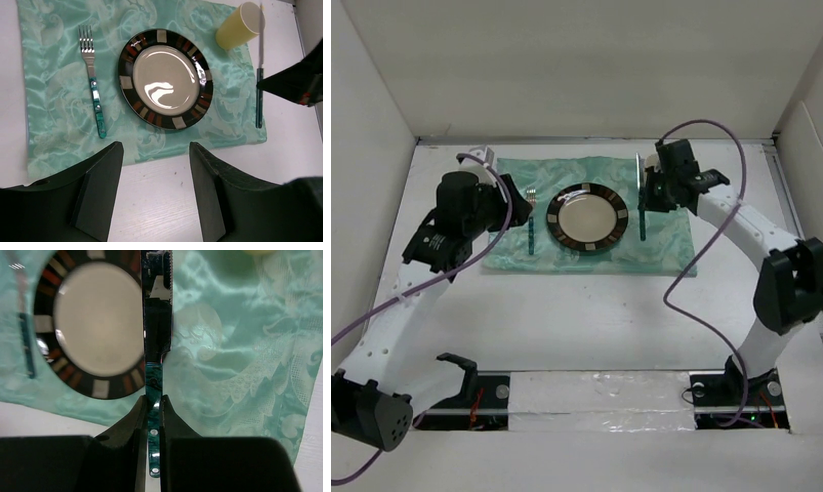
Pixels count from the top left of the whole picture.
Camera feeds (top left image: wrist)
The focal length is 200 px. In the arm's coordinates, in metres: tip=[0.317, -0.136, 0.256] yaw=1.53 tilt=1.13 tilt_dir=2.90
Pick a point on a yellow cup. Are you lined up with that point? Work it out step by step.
Yellow cup: at (237, 25)
Spot straight below the gripper: (107, 156)
Error right in the image ≈ 0.257 m
Error up in the image ≈ 0.294 m
Image right, in the arm's axes = (cos(yaw), sin(yaw)) = (cos(1.53), sin(1.53)) = (0.041, 0.999)
Image up, in the arm's axes = (-sin(yaw), cos(yaw)) = (-0.999, 0.041)
Move = error right × image right + error up × image up = 0.257 × (0.041, 0.999) + 0.294 × (-0.999, 0.041) = (-0.283, 0.269) m
Target = tip + move = (0.317, -0.136) + (-0.283, 0.269) = (0.034, 0.133) m
Length of the move = √((-0.283)² + 0.269²) = 0.390 m
Lined up (within 0.02 m)? 0.390 ≥ 0.02, so no
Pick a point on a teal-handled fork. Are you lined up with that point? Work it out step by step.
Teal-handled fork: at (94, 85)
Spot straight below the gripper: (107, 156)
Error right in the image ≈ -0.033 m
Error up in the image ≈ 0.130 m
Image right, in the arm's axes = (cos(yaw), sin(yaw)) = (cos(1.53), sin(1.53)) = (0.041, 0.999)
Image up, in the arm's axes = (-sin(yaw), cos(yaw)) = (-0.999, 0.041)
Move = error right × image right + error up × image up = -0.033 × (0.041, 0.999) + 0.130 × (-0.999, 0.041) = (-0.131, -0.028) m
Target = tip + move = (0.317, -0.136) + (-0.131, -0.028) = (0.186, -0.164) m
Length of the move = √((-0.131)² + (-0.028)²) = 0.134 m
Lined up (within 0.02 m)? 0.134 ≥ 0.02, so no
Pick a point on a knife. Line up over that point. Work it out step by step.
Knife: at (259, 75)
Spot straight below the gripper: (107, 156)
Error right in the image ≈ 0.251 m
Error up in the image ≈ 0.148 m
Image right, in the arm's axes = (cos(yaw), sin(yaw)) = (cos(1.53), sin(1.53)) = (0.041, 0.999)
Image up, in the arm's axes = (-sin(yaw), cos(yaw)) = (-0.999, 0.041)
Move = error right × image right + error up × image up = 0.251 × (0.041, 0.999) + 0.148 × (-0.999, 0.041) = (-0.138, 0.257) m
Target = tip + move = (0.317, -0.136) + (-0.138, 0.257) = (0.179, 0.121) m
Length of the move = √((-0.138)² + 0.257²) = 0.292 m
Already lined up (within 0.02 m)? 0.292 ≥ 0.02, so no
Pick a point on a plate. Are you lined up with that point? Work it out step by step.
Plate: at (165, 78)
Spot straight below the gripper: (107, 156)
Error right in the image ≈ 0.114 m
Error up in the image ≈ 0.171 m
Image right, in the arm's axes = (cos(yaw), sin(yaw)) = (cos(1.53), sin(1.53)) = (0.041, 0.999)
Image up, in the arm's axes = (-sin(yaw), cos(yaw)) = (-0.999, 0.041)
Move = error right × image right + error up × image up = 0.114 × (0.041, 0.999) + 0.171 × (-0.999, 0.041) = (-0.166, 0.121) m
Target = tip + move = (0.317, -0.136) + (-0.166, 0.121) = (0.151, -0.015) m
Length of the move = √((-0.166)² + 0.121²) = 0.205 m
Lined up (within 0.02 m)? 0.205 ≥ 0.02, so no
